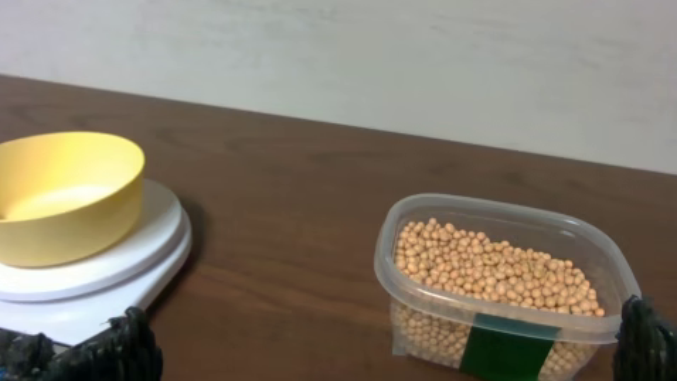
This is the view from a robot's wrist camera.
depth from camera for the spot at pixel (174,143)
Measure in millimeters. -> approx. 564 millimeters
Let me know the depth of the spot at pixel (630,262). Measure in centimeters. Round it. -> approx. 39 centimeters
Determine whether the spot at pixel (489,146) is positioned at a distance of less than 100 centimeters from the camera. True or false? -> true
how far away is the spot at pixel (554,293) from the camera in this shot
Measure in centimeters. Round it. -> approx. 27 centimeters
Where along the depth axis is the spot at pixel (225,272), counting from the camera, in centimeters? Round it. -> approx. 37 centimeters
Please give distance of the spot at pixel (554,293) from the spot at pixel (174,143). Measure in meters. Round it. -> approx. 0.45 meters
